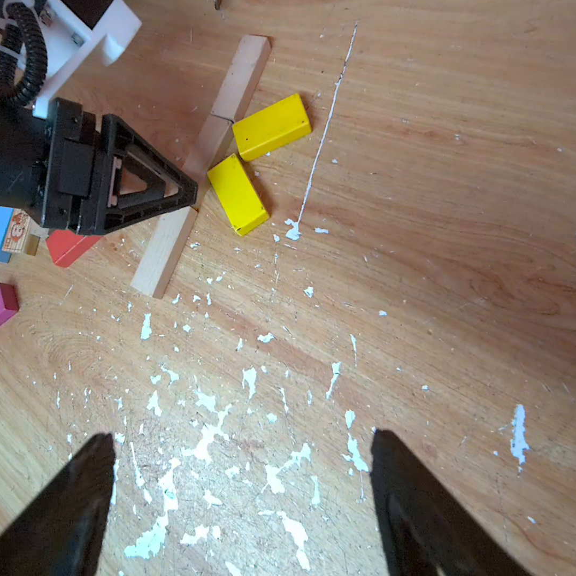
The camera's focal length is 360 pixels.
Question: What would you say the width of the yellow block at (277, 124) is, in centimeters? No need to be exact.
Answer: About 3 centimeters.

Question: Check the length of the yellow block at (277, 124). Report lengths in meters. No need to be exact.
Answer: About 0.06 meters.

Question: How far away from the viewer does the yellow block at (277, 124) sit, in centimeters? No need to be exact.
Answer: About 29 centimeters.

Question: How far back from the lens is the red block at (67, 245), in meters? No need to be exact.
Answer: About 0.33 meters.

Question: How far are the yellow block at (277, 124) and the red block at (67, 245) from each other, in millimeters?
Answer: About 213 millimeters.

